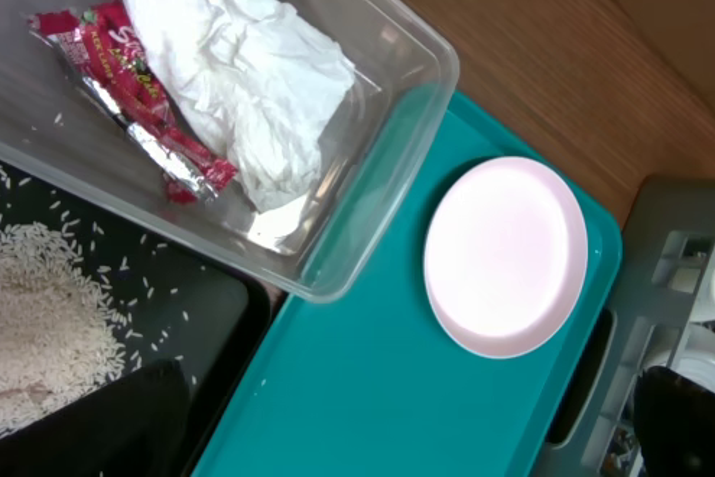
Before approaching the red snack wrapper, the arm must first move 7.4 in to the left and 1.9 in up.
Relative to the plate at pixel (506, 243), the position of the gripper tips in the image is lower.
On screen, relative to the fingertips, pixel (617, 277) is higher.
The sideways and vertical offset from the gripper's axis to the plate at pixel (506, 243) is 3.5 in to the right and 5.8 in down.
